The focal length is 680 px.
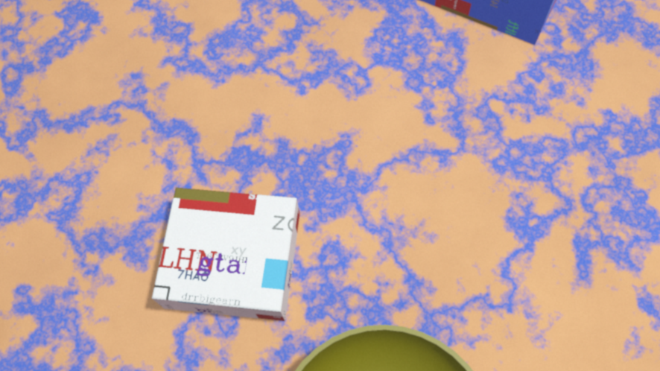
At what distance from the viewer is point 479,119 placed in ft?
1.629

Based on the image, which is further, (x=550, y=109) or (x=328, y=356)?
(x=550, y=109)

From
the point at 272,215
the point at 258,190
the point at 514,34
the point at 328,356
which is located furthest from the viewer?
the point at 514,34

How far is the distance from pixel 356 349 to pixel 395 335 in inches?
1.03

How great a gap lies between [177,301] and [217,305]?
2.5 centimetres

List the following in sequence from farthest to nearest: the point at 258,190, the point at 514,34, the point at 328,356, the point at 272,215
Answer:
the point at 514,34 > the point at 258,190 > the point at 272,215 > the point at 328,356

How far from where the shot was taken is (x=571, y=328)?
1.432ft

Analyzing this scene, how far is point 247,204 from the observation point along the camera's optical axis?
445 mm

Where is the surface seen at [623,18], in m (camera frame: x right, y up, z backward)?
(0.226, 0.128, -0.525)

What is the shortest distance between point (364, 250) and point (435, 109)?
0.120 meters

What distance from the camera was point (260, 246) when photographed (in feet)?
1.423

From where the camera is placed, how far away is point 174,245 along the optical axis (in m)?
0.436

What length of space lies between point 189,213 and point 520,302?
0.731 feet

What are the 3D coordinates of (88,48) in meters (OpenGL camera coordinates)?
(-0.189, 0.107, -0.534)

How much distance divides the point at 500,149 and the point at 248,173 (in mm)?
181

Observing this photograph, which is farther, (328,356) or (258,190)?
(258,190)

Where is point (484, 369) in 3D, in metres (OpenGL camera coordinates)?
(0.097, -0.116, -0.429)

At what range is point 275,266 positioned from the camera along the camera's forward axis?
428mm

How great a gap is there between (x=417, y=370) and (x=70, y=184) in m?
0.275

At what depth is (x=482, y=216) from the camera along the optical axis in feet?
1.535

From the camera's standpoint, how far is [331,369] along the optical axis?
16.38 inches

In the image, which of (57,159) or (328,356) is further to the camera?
(57,159)

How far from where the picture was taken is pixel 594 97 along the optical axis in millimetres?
500
